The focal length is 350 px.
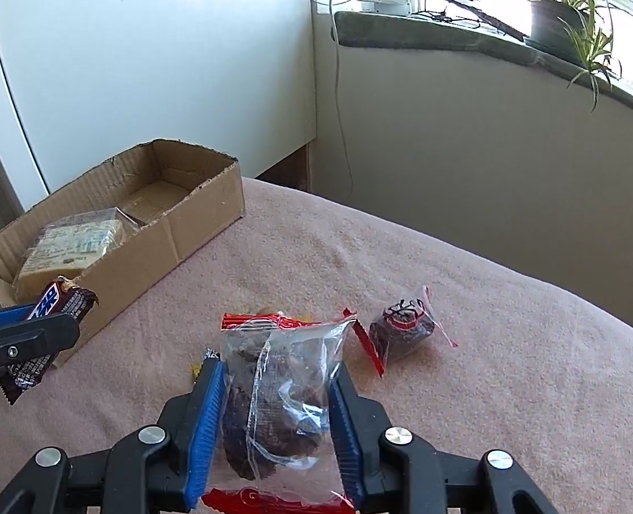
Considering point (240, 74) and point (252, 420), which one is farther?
point (240, 74)

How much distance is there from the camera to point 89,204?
34.6cm

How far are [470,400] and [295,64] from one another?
26.82 inches

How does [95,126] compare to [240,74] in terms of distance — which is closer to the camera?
[95,126]

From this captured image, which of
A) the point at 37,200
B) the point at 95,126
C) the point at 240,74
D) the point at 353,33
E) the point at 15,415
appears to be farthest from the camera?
the point at 353,33

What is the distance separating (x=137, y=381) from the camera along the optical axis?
8.32 inches

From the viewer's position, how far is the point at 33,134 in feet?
0.911

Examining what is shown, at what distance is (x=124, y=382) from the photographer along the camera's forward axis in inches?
8.24

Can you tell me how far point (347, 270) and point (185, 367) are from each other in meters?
0.154

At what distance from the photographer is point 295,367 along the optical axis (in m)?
0.102

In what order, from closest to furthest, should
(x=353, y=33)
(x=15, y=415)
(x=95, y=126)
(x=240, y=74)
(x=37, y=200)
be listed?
1. (x=15, y=415)
2. (x=37, y=200)
3. (x=95, y=126)
4. (x=240, y=74)
5. (x=353, y=33)

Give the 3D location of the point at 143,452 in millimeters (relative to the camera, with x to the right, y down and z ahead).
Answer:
(-38, 44, 62)

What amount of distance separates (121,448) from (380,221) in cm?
32.5

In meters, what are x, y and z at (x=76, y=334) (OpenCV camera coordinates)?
(-0.116, 0.036, 0.138)

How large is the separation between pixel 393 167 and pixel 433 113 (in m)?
0.156

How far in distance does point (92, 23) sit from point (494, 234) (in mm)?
783

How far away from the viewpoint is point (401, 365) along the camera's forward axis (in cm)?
23.2

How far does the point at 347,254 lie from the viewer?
315 millimetres

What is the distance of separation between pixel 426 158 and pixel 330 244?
0.462m

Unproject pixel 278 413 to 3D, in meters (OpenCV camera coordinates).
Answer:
(-0.010, 0.045, 0.093)

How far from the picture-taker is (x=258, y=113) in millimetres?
617

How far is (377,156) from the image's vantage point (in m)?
0.743

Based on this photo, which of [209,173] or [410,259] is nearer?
[410,259]
